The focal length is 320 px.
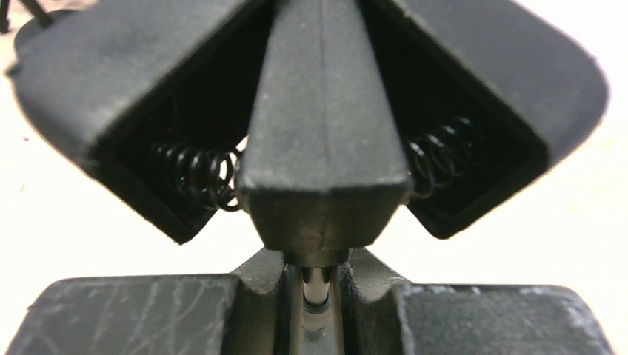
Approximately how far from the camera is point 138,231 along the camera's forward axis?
336 mm

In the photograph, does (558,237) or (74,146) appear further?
(558,237)

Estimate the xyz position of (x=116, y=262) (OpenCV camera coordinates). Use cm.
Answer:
(-20.5, 8.2, 32.1)

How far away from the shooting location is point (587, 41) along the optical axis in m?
0.42

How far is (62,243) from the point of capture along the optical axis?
0.33 m

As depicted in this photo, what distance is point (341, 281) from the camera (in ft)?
0.27

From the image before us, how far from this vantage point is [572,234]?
361 millimetres

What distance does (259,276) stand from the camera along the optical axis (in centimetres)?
8.0

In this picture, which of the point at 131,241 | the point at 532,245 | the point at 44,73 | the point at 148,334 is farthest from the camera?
the point at 532,245

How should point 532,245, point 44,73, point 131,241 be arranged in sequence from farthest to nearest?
point 532,245 → point 131,241 → point 44,73

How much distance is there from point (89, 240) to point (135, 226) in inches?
1.82

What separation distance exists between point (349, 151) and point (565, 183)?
0.45m

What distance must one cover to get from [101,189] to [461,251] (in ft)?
1.32

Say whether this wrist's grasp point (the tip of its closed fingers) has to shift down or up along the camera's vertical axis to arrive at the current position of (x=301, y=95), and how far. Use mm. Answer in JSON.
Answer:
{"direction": "up", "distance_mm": 41}

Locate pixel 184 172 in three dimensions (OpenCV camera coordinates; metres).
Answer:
(-0.028, -0.002, 0.066)

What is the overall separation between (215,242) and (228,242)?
0.01 metres

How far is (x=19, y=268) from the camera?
314 mm

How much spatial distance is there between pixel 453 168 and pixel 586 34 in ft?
1.68

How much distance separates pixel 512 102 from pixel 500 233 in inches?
13.93

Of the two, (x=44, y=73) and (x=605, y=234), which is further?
(x=605, y=234)

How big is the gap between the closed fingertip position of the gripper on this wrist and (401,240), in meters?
0.22

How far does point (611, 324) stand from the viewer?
0.32m

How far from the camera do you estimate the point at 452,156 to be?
0.218 ft

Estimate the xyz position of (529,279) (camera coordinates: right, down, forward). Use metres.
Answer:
(0.221, 0.104, 0.336)

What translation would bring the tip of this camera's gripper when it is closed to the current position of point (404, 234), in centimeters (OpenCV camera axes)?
(9.4, 3.1, 20.2)

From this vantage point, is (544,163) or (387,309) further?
(544,163)

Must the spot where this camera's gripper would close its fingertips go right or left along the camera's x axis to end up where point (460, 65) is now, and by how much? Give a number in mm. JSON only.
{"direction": "right", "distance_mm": 27}
